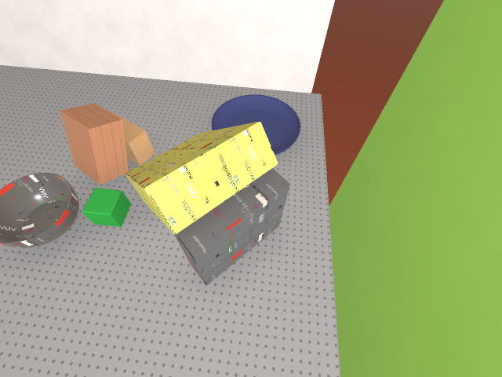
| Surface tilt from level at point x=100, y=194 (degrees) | 0 deg |
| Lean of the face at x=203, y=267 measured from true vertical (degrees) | 0 deg |
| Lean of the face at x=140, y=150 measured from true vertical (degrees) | 0 deg |
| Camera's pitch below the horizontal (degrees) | 56 deg |
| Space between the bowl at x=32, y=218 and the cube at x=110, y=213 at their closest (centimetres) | 1.1 centimeters |
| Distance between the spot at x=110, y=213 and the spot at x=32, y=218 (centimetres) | 12.2 centimeters |
